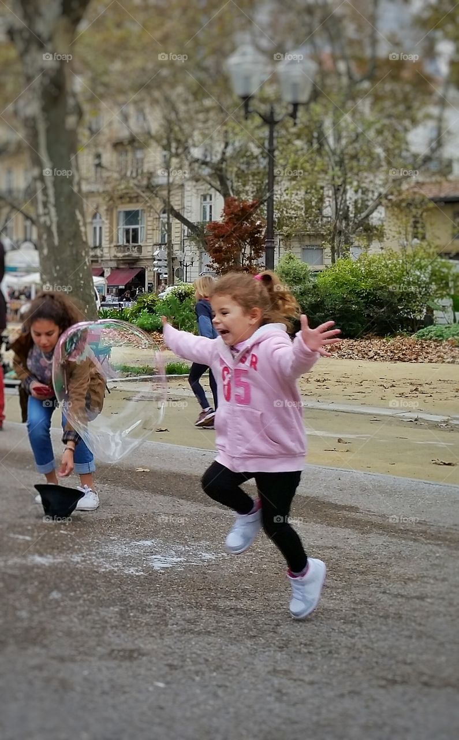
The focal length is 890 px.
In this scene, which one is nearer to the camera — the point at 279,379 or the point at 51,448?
the point at 279,379

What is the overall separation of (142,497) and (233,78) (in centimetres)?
252

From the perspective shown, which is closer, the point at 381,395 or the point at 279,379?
the point at 279,379

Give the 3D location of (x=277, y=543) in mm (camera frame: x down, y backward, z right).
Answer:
(601, -3109, 167)

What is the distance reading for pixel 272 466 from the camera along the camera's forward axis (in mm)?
3055

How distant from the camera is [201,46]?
5.45 metres

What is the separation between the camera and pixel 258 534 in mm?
4258

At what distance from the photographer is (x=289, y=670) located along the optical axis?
2.68m

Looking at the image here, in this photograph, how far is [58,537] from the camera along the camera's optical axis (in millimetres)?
4078

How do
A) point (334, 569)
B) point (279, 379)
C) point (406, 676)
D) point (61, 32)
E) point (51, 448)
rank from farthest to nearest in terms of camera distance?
point (61, 32) > point (51, 448) > point (334, 569) > point (279, 379) > point (406, 676)

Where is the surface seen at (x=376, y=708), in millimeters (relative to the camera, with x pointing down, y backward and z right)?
(908, -2402, 395)

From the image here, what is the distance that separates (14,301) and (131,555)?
201 centimetres

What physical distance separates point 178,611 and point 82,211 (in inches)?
99.0

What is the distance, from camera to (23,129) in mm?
5383

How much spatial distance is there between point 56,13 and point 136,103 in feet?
2.35

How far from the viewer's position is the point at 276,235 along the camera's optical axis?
454 centimetres

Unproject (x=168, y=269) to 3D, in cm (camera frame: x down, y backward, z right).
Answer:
(-50, -446, -31)

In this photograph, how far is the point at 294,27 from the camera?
518 centimetres

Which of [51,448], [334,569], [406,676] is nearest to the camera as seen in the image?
[406,676]

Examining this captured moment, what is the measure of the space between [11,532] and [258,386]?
69.3 inches

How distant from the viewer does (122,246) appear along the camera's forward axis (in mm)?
4730

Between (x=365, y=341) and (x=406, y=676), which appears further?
(x=365, y=341)

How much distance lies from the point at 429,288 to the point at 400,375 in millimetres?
474
